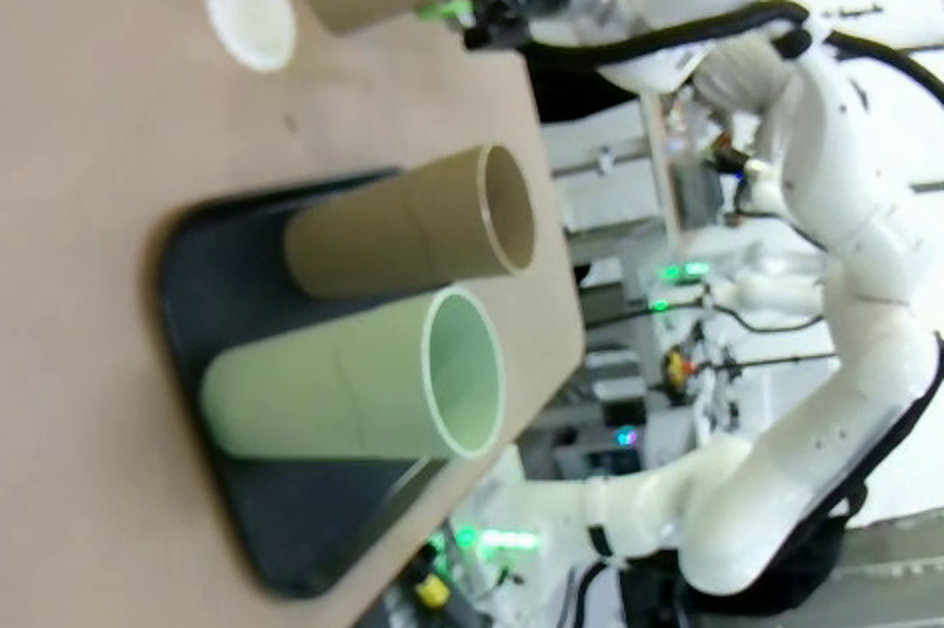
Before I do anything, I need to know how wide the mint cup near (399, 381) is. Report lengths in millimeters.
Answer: 73
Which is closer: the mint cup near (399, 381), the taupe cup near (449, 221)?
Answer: mint cup
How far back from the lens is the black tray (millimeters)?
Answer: 475
